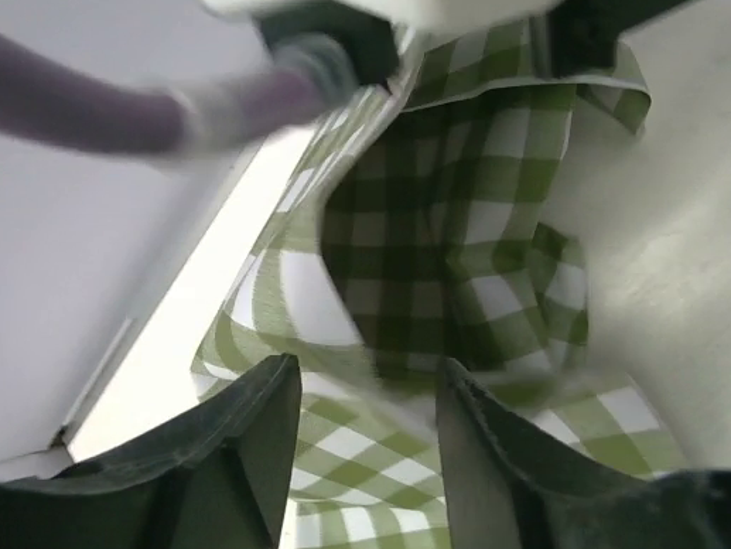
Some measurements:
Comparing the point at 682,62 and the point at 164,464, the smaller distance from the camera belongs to the point at 164,464.
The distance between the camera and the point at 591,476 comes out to 7.1 cm.
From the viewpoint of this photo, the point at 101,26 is 37.2 cm away.
